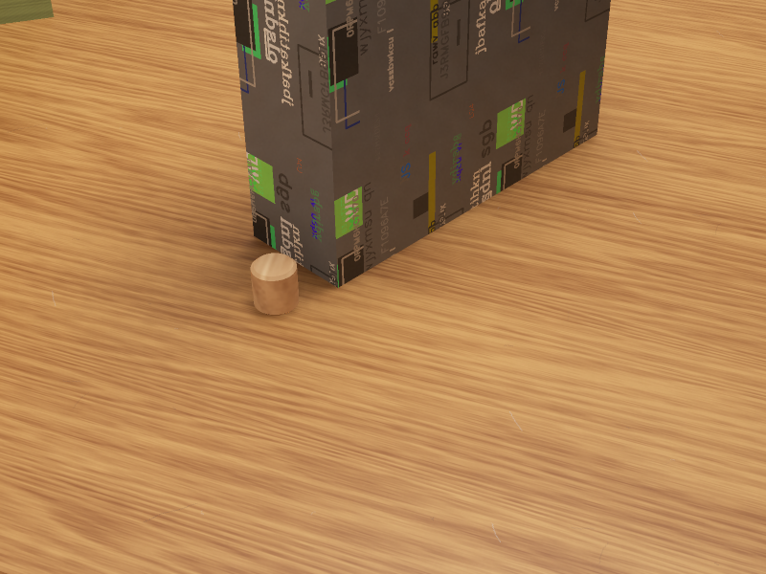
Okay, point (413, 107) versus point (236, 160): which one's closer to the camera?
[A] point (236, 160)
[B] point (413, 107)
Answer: [B] point (413, 107)
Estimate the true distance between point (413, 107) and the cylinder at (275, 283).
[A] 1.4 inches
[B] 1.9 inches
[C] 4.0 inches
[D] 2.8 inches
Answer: [C] 4.0 inches
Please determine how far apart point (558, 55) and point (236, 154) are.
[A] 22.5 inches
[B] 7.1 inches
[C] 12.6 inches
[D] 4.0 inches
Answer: [B] 7.1 inches
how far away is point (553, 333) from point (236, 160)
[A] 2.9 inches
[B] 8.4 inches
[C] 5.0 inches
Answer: [B] 8.4 inches
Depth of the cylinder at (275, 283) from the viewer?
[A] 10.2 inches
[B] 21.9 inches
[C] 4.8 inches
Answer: [B] 21.9 inches
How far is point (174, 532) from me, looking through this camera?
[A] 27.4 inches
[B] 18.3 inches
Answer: [B] 18.3 inches
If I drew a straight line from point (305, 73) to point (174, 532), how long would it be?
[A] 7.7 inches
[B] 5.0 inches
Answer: [A] 7.7 inches
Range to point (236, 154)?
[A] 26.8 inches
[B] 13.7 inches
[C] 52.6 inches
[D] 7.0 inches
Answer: [A] 26.8 inches
